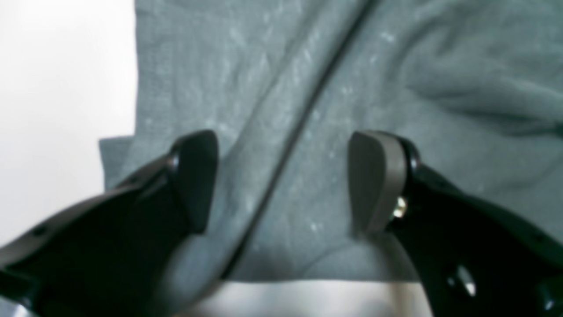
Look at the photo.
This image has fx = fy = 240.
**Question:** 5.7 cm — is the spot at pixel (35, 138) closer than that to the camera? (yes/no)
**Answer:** No.

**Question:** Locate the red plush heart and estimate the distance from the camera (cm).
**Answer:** No red plush heart in this image.

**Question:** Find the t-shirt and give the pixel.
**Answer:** (396, 88)

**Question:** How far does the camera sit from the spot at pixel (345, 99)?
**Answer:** 12.3 cm.

